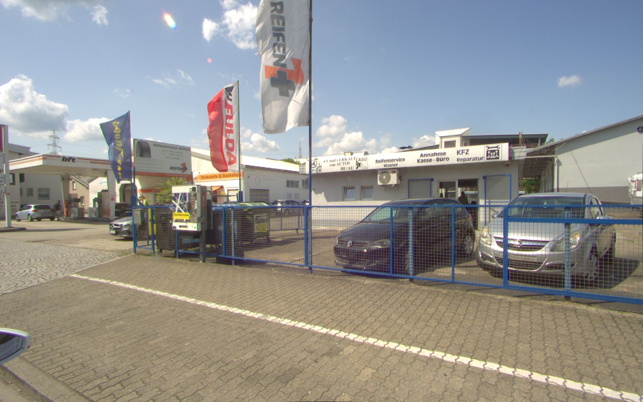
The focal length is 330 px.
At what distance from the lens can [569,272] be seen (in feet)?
15.8

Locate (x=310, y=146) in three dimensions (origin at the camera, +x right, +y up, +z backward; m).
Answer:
(-0.22, 1.10, -6.25)

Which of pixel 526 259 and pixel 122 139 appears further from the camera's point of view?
pixel 122 139

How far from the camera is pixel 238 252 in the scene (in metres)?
7.59

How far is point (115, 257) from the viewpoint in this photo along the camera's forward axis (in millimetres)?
8672

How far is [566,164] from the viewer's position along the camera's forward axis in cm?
2741

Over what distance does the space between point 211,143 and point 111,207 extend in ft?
69.4

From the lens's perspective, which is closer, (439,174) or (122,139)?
(439,174)

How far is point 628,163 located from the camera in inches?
998

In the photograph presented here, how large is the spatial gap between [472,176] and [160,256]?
11716 millimetres

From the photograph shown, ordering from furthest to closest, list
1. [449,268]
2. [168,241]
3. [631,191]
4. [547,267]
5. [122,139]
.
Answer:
[631,191] → [122,139] → [168,241] → [449,268] → [547,267]

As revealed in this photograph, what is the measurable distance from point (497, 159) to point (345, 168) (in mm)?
6330

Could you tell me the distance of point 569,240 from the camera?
423 cm

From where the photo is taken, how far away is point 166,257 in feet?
28.1

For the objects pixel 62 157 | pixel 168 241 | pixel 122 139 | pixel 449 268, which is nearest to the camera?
pixel 449 268

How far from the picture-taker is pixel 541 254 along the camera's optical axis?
16.6 ft

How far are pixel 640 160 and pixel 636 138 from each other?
161cm

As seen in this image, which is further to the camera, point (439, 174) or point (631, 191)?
point (631, 191)

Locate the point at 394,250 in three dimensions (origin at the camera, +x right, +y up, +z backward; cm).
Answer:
(120, -68, -542)

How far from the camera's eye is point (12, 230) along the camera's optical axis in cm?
1810

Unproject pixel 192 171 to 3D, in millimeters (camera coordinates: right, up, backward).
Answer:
(-4354, 1143, -11076)

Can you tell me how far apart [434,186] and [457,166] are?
1.21 m

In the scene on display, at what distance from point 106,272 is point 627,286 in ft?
31.2
